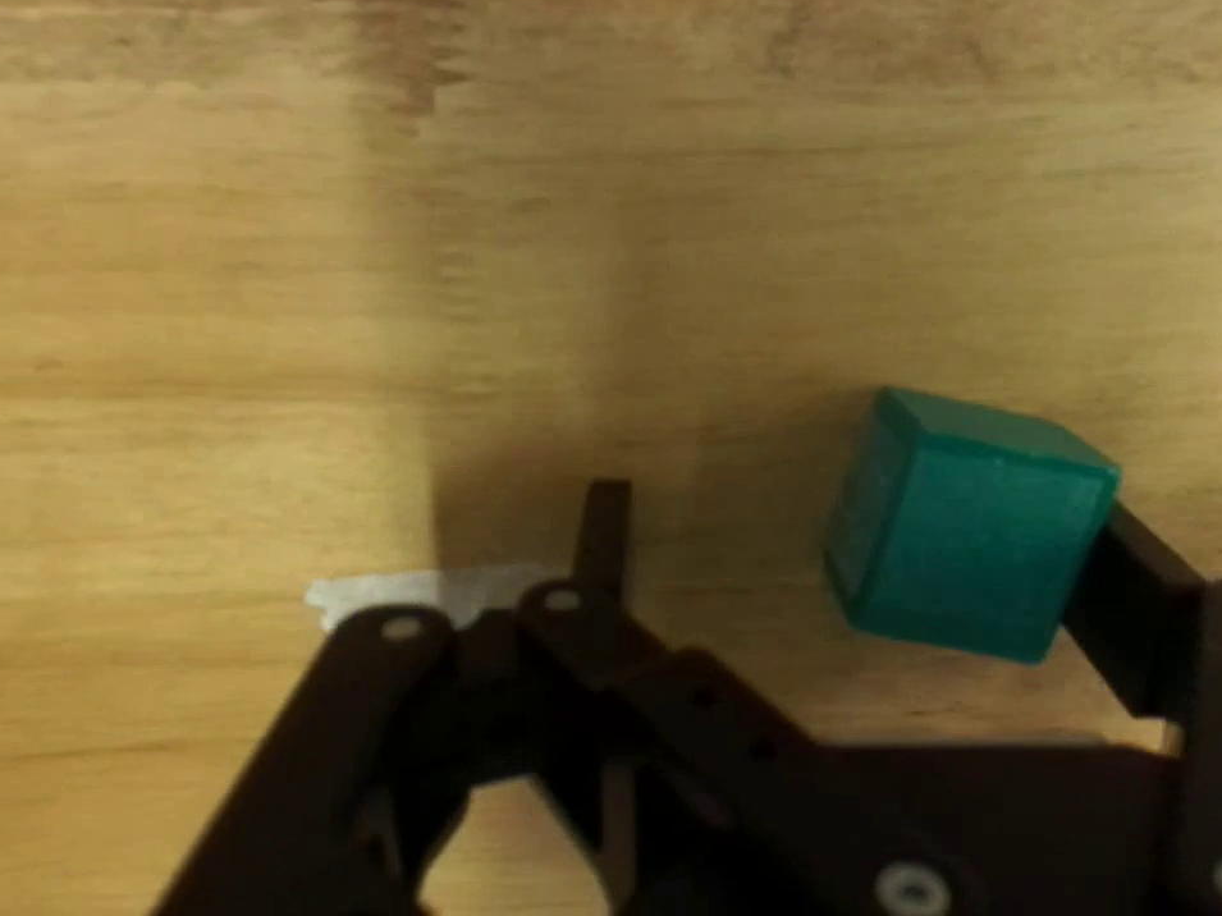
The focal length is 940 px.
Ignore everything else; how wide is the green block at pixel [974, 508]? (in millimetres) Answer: My estimate is 39 mm.
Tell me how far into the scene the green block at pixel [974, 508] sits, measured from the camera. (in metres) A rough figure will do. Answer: The green block at pixel [974, 508] sits about 0.14 m away.
